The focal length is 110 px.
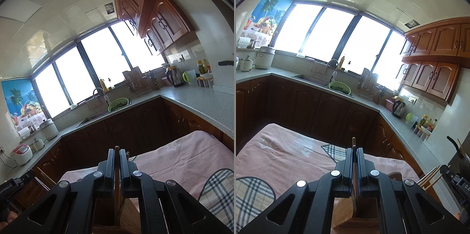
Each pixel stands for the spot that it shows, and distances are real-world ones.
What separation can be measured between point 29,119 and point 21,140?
0.57 metres

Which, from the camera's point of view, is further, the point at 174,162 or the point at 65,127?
the point at 65,127

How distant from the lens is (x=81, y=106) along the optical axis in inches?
74.94

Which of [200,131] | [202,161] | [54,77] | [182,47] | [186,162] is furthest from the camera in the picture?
[54,77]

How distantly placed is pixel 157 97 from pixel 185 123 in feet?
1.72

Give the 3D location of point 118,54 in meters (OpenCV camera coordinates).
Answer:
(0.027, -1.123, 1.761)

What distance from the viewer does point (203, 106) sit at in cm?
47.7

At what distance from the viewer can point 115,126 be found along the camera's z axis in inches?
52.43

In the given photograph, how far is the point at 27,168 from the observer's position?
758 millimetres

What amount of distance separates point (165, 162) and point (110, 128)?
1.03m

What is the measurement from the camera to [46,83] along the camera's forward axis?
6.598 feet

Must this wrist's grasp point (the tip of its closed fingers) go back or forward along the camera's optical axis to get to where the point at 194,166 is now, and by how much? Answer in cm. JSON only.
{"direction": "forward", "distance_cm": 13.6}

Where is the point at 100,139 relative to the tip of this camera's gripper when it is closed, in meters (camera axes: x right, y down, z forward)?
(-0.215, 0.248, 1.279)

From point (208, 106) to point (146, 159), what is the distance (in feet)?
1.44

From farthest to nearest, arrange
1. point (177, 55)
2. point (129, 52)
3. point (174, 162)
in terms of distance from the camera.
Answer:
point (129, 52) > point (177, 55) > point (174, 162)

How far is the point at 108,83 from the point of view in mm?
1776

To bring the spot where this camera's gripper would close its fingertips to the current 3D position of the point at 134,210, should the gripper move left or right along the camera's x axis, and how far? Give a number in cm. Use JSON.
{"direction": "right", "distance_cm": 3.9}

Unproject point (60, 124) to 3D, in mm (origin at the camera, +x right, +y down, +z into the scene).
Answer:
(-1182, 140, 2093)

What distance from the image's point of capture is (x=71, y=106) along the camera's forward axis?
1994mm

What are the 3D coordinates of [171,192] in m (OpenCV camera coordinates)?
(0.033, 0.045, 0.050)

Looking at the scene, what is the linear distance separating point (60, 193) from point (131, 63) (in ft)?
6.65

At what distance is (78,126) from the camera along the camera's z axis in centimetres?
147.7

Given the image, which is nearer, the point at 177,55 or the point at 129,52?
the point at 177,55

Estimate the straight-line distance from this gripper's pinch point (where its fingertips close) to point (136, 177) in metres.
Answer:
0.06

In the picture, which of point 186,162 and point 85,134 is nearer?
point 186,162

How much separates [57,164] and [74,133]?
0.48 metres

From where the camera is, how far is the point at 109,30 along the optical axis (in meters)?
1.62
